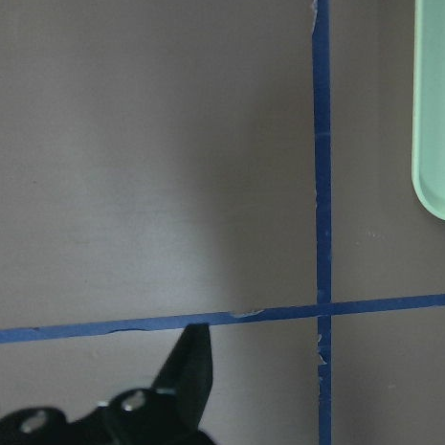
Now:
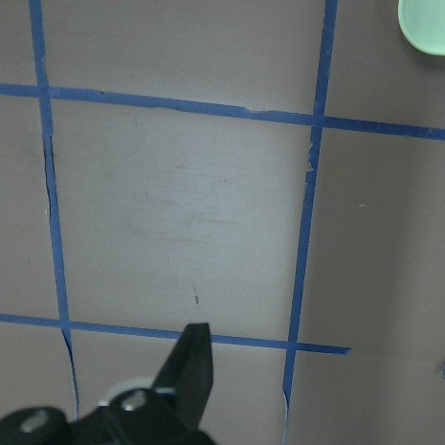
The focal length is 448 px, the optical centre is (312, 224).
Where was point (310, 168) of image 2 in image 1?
[322, 361]
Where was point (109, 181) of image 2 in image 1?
hidden
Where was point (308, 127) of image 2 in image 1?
[313, 319]
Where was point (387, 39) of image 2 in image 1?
[399, 207]
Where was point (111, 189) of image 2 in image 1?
hidden
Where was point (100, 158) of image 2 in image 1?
[49, 400]
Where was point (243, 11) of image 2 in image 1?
[208, 204]
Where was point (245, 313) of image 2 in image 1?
out of view
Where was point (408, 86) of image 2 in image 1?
[431, 254]
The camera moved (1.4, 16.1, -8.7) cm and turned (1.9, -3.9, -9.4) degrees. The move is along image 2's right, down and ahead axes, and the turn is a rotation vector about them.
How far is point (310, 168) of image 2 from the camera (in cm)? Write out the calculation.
Same point in image 1: (322, 361)
Lens distortion: small
Without the rotation = (322, 361) rotated by (-1.9, 3.9, 9.4) degrees = (329, 380)
Disparity in y = 380 − 168 = 212 px
Pixels from centre = 380 − 224 = 156 px
Depth = (focal length × move down − pixels from centre × move ahead) / disparity = (448 × 16.1 − 156 × (-8.7)) / 212 = (7212.8 − (-1357.2)) / 212 = 8570 / 212 = 40.4 cm
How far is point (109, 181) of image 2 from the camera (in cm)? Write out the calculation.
Same point in image 1: hidden, so can't triangulate
Estimated depth ≈ 40.8 cm
